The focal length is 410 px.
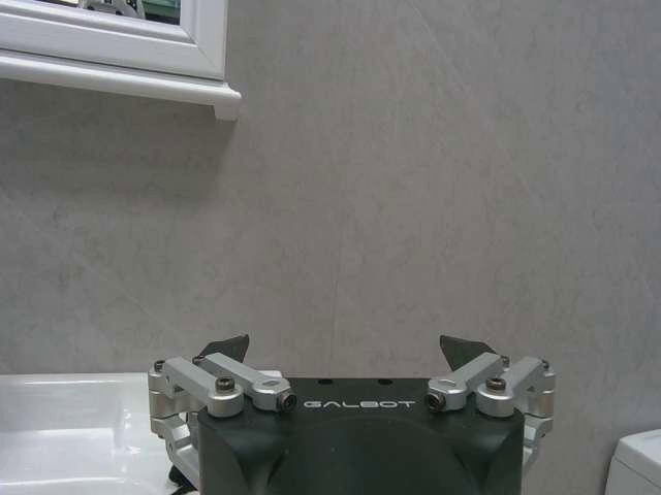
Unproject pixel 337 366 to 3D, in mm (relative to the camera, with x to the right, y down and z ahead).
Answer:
(18, 183, 627)

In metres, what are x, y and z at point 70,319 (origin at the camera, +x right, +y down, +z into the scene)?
(-0.340, 0.092, 0.529)

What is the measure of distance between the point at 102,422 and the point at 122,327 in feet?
0.416

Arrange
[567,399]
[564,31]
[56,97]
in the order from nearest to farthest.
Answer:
[56,97]
[564,31]
[567,399]

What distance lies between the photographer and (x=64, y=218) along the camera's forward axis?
509 mm

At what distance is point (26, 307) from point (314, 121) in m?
0.454

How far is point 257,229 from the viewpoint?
1.857ft

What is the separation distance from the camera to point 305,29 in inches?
21.22

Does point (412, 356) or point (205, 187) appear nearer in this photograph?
point (205, 187)

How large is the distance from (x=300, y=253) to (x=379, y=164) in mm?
175

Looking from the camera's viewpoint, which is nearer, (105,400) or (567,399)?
(105,400)

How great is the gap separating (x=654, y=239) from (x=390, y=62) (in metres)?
0.596

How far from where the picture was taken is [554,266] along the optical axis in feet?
2.268

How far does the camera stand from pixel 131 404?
0.533 m

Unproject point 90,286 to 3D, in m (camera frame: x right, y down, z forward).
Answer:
(-0.312, 0.048, 0.528)

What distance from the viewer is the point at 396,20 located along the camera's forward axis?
56.4 cm

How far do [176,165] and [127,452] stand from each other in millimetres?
370

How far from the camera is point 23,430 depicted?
1.671 feet

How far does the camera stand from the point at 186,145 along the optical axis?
0.528 m

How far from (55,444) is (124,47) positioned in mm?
477

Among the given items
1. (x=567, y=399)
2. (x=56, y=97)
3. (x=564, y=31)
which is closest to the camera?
(x=56, y=97)

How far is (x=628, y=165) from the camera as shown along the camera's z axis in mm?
695
